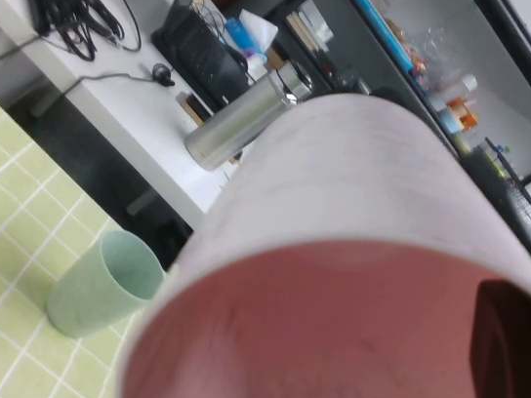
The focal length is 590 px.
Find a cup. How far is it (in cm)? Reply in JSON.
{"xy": [76, 304], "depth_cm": 54.8}
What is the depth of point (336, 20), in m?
2.43
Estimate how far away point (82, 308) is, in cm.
54.8
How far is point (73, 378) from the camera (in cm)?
54.8
